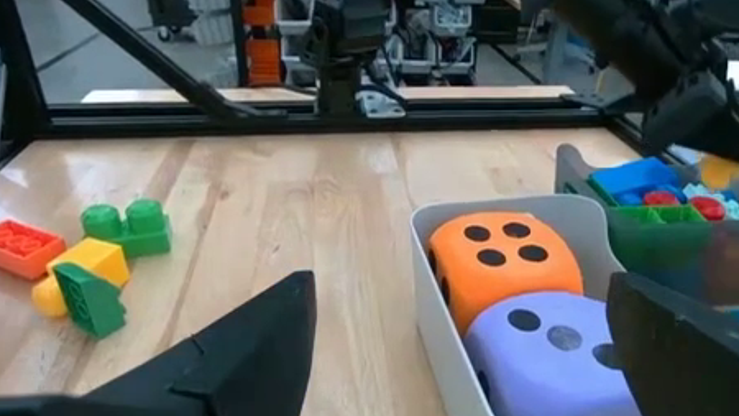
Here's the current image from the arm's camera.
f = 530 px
Pick the farther one: the purple die near (554, 349) or the orange die near (503, 260).
the orange die
camera to the spot at (99, 145) distance pls
No need to be exact.
about 64 cm
Range to the spot at (393, 239)? No need to be exact.
about 47 cm
Length of the straight line joining the orange die near (503, 260) and the spot at (393, 239)? No need to be exact.
about 18 cm
Does the camera see the spot at (371, 28) from a shorter distance than the spot at (504, 206)? True or false?
false
distance camera the spot at (421, 227)
No need to be exact.
about 35 cm
The spot at (706, 84) is how far from the camera? No need to be exact.
about 32 cm
The spot at (496, 112) — depth? No need to be exact.
about 71 cm
